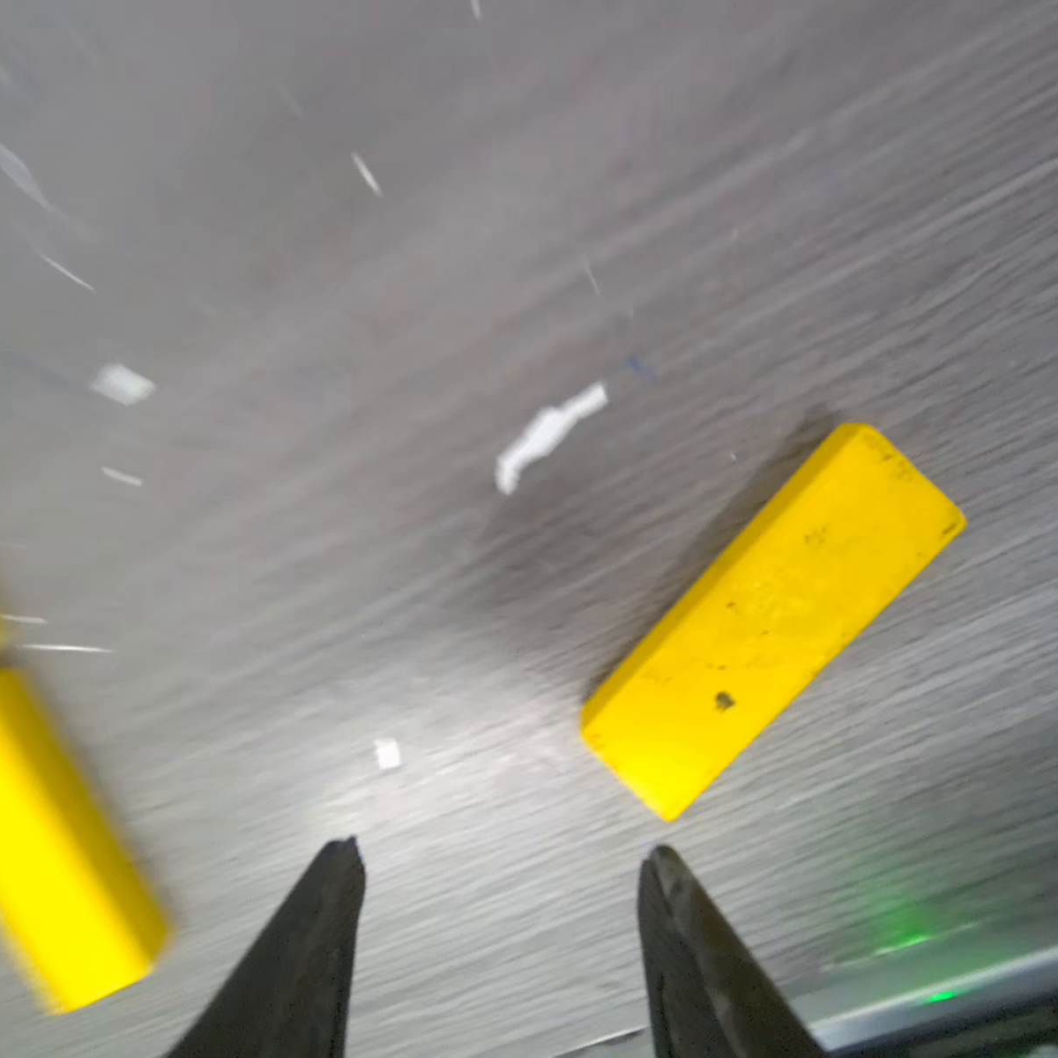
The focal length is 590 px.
Q1. how wide the yellow bar at x=857, y=523 is? No need to be exact.
A1. ~3cm

